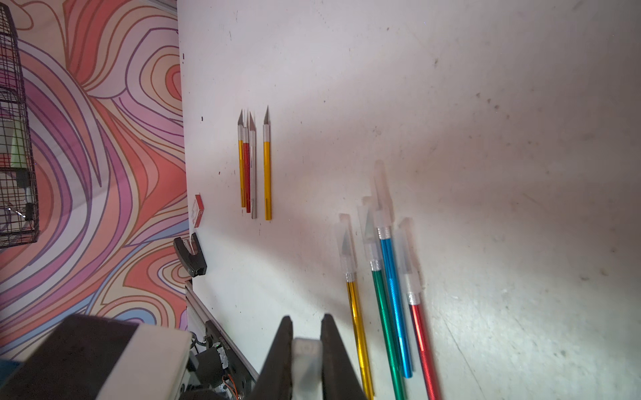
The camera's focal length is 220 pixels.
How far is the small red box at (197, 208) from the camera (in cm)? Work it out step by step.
Real size ~ 7.3 cm
Edges: (193, 226), (200, 196)
Apparent size = sqrt((200 - 193)**2 + (226 - 196)**2) = 31 px
Depth = focal length * real size / apparent size = 220 * 7.3 / 31 = 51.8 cm
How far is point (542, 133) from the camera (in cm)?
10.9
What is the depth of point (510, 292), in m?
0.121
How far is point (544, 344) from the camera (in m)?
0.113
